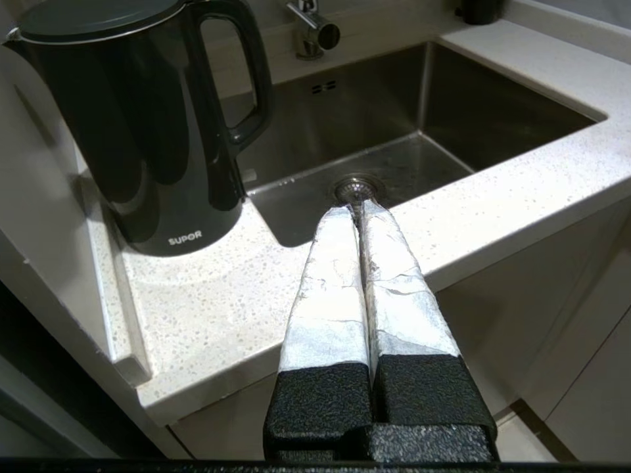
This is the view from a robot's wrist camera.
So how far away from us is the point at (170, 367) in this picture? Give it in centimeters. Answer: Roughly 33.7 cm
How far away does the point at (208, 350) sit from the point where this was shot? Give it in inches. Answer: Roughly 13.7 in
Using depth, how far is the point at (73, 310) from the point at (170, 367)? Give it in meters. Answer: Roughly 0.114 m
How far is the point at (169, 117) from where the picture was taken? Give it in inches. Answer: Roughly 13.2 in
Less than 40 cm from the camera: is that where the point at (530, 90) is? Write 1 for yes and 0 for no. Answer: 0
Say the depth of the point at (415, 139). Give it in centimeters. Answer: Roughly 95.0 cm
